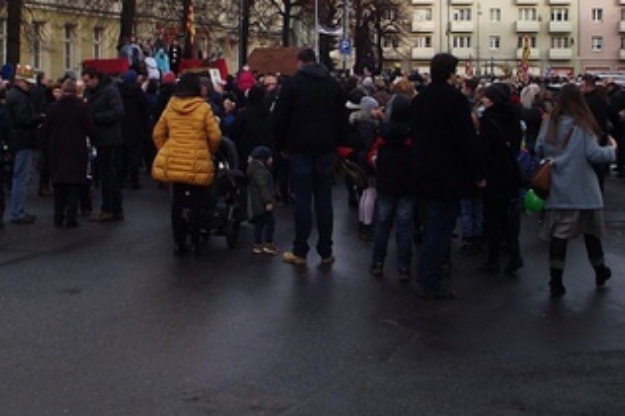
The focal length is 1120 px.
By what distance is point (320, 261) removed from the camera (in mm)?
11443

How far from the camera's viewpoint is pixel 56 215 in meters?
14.0

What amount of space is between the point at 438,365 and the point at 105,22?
154ft

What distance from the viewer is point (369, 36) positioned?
78.0 m

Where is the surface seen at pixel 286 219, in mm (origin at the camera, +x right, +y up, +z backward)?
(-350, -150, -15101)

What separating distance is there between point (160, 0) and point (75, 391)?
4250 cm

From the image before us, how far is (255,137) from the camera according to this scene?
1537cm

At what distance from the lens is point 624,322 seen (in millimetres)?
8998

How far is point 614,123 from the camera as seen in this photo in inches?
898

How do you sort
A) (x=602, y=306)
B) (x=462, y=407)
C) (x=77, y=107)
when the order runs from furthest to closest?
(x=77, y=107) > (x=602, y=306) > (x=462, y=407)

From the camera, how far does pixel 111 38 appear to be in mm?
55178

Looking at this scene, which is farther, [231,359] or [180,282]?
[180,282]

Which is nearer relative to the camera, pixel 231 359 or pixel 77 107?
pixel 231 359

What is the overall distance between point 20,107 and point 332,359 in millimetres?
7992

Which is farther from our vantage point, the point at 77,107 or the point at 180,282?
the point at 77,107

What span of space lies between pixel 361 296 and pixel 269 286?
2.85ft

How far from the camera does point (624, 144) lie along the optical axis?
22755 mm

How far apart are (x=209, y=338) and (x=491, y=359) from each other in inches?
76.7

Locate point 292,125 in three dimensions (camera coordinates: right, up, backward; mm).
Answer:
(-198, 823, -11096)

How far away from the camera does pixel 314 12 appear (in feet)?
215

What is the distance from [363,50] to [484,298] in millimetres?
67934

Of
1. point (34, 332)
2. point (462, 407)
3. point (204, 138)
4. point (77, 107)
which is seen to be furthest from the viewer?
point (77, 107)

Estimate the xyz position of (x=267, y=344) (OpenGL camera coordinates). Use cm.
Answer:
(-32, -93, -789)
